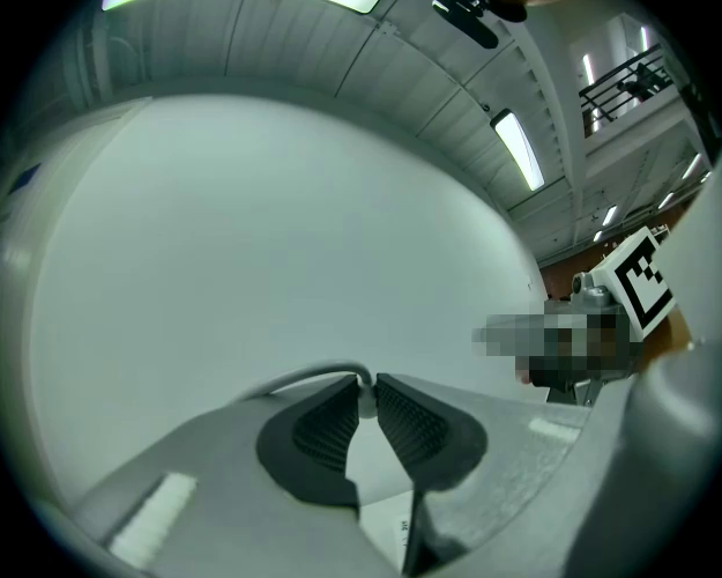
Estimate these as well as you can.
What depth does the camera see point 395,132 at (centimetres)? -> 88.5 cm
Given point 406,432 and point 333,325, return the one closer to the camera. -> point 406,432
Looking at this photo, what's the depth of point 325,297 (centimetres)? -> 36.0 cm
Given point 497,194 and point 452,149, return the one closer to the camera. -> point 452,149
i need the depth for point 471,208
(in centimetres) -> 105.1 cm
